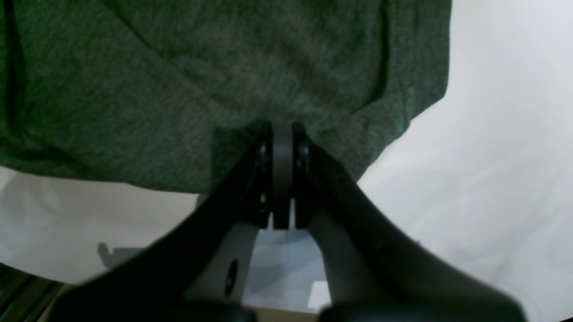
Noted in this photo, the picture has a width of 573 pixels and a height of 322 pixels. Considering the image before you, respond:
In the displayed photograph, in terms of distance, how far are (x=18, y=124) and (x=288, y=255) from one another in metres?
0.146

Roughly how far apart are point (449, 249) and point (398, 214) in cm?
4.4

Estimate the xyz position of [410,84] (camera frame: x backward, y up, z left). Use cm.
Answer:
(-11.8, 3.7, -5.9)

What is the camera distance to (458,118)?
0.126 metres

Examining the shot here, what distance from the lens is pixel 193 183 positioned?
126 mm

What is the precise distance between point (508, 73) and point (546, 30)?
0.024 metres

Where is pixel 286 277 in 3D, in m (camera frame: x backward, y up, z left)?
(-0.146, -0.069, 0.001)

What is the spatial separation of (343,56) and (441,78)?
50 mm

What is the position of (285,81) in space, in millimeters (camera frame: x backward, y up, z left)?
(-117, 38, 1)

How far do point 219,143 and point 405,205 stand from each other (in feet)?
0.355

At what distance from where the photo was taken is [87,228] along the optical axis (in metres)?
0.128

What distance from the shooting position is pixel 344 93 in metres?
0.119

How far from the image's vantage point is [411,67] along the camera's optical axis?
0.380 feet

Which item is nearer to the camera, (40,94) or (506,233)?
(40,94)

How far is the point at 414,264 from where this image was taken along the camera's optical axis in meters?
0.052

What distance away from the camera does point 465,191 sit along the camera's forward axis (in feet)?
0.458

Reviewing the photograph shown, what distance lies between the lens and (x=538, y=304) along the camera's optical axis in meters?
0.173

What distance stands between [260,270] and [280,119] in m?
0.089

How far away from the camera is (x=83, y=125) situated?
113mm
